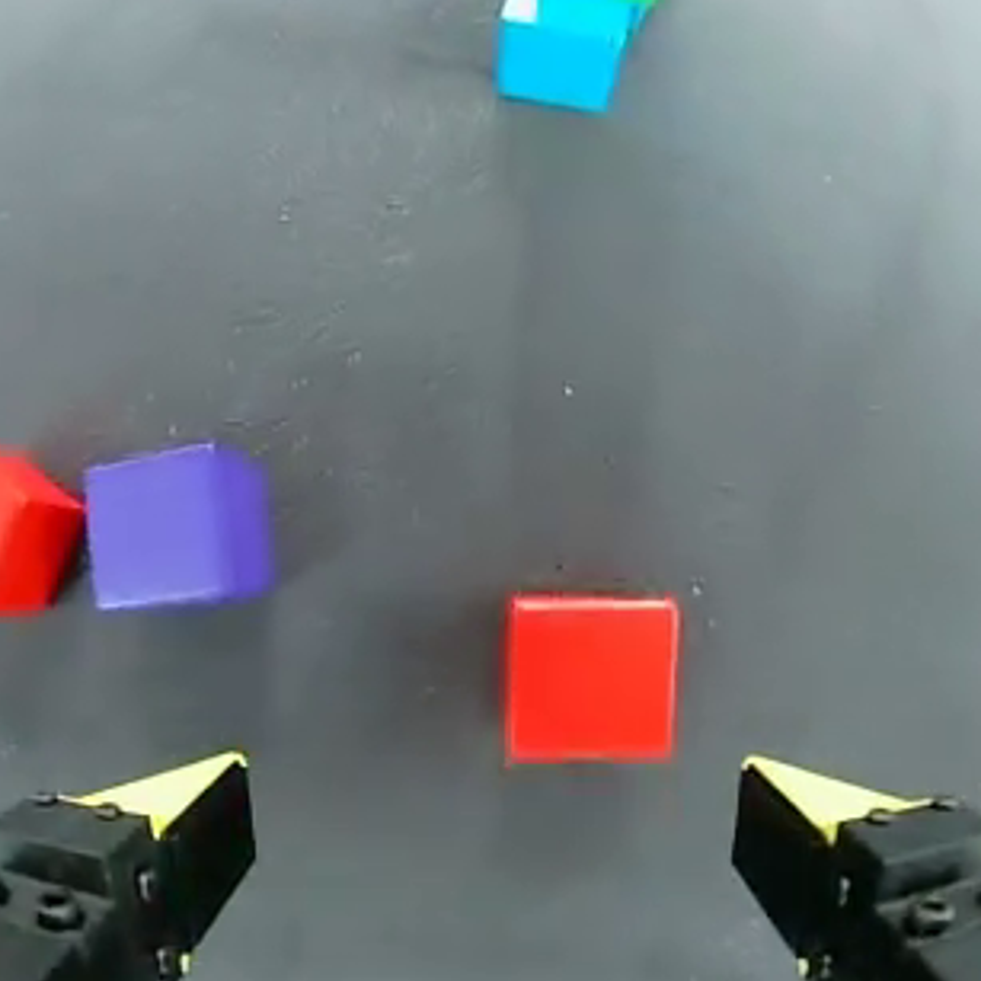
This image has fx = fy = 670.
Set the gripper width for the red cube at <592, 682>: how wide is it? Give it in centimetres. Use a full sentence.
The estimated width of the red cube at <592, 682> is 3 centimeters.
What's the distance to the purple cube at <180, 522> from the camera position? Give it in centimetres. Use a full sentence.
The z-distance from the camera to the purple cube at <180, 522> is 12 centimeters.
